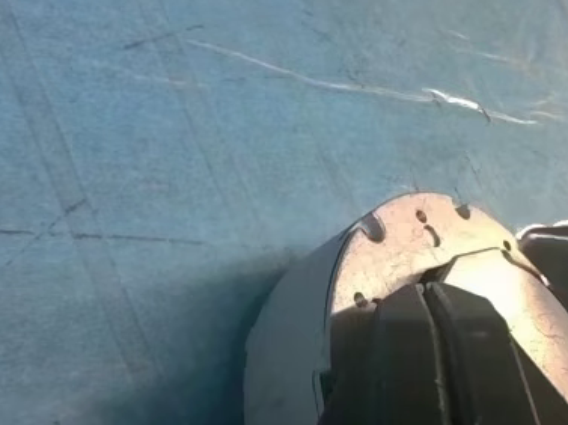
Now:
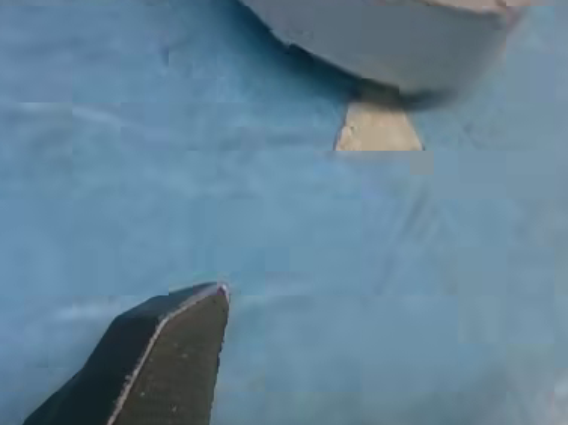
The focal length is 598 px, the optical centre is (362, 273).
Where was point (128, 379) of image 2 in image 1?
on the gripper
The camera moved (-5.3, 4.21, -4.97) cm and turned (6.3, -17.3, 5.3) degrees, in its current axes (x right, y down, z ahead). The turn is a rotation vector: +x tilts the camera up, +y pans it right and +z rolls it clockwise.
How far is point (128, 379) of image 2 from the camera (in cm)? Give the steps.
Match in image 1: it moves with the camera, so can't triangulate
Depth ~ 6.6 cm
